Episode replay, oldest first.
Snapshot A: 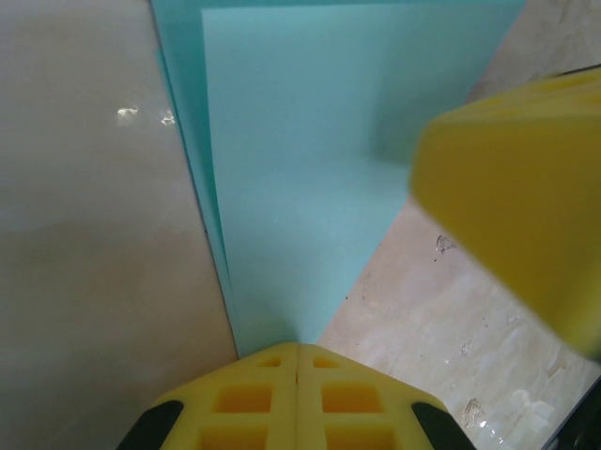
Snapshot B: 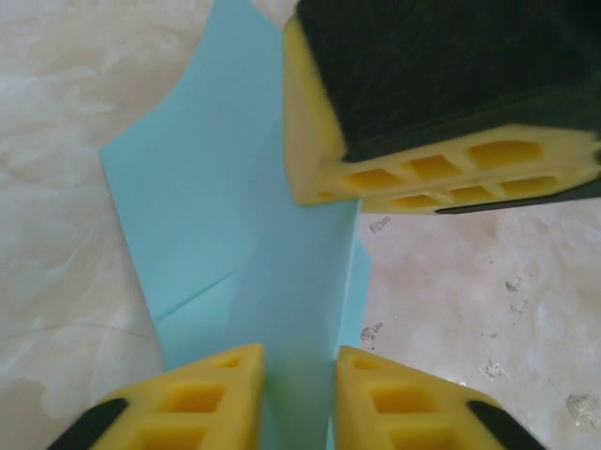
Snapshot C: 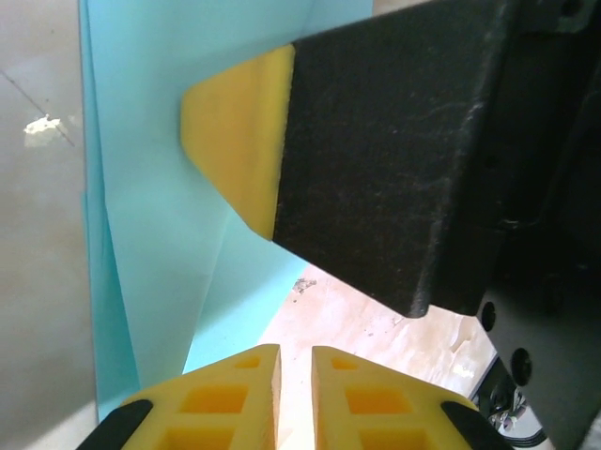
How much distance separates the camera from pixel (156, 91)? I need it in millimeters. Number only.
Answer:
88
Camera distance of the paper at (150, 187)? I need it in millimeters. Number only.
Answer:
91
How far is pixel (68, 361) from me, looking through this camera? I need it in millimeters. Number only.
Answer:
85
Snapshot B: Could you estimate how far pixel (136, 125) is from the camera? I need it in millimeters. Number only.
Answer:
176
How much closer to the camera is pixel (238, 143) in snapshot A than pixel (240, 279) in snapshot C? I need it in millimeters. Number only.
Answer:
42
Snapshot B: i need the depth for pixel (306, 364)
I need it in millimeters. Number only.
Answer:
93
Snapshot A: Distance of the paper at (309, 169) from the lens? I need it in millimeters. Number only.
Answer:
85
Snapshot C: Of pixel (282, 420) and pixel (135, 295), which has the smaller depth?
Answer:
pixel (135, 295)
